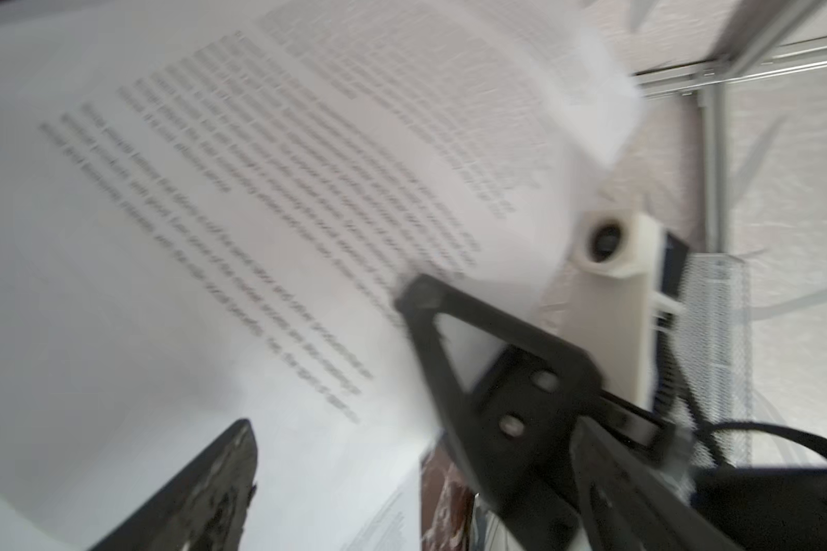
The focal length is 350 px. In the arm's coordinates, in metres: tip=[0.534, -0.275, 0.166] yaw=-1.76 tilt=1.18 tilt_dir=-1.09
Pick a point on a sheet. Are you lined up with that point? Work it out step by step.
Sheet: pixel (201, 160)
Spot straight below the gripper: (254, 407)
Error right in the picture ≈ -0.016 m
Error up in the picture ≈ 0.082 m
Picture right, in the arm's axes = (cos(yaw), sin(yaw)) = (cos(-1.76), sin(-1.76)) = (-0.188, -0.982)
Picture up, in the arm's axes = (-sin(yaw), cos(yaw)) = (0.982, -0.188)
Move = error right * picture right + error up * picture up = -0.016 * (-0.188, -0.982) + 0.082 * (0.982, -0.188) = (0.084, 0.000) m
Target = tip + move = (0.534, -0.275) + (0.084, 0.000) = (0.618, -0.275) m
Length of the move = sqrt(0.084^2 + 0.000^2) = 0.084 m
Lined up (within 0.02 m)? 0.084 >= 0.02, so no
